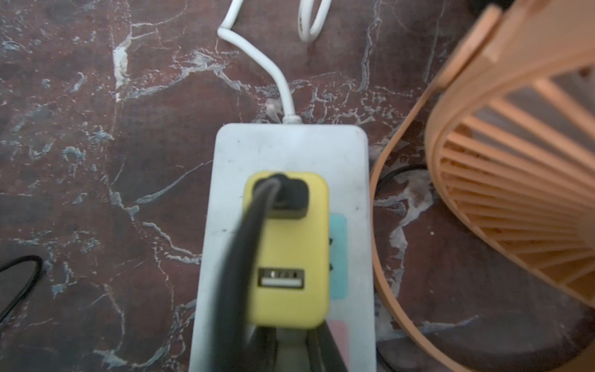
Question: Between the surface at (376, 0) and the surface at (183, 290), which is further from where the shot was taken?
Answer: surface at (376, 0)

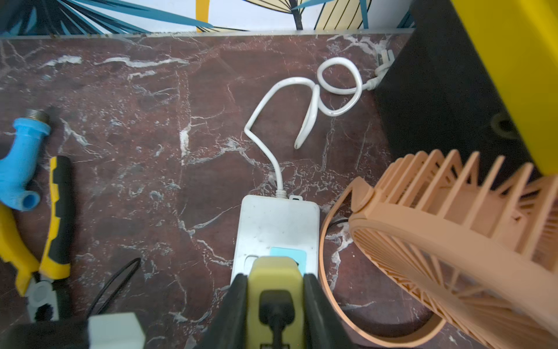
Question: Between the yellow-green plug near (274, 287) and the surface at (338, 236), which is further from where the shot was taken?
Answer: surface at (338, 236)

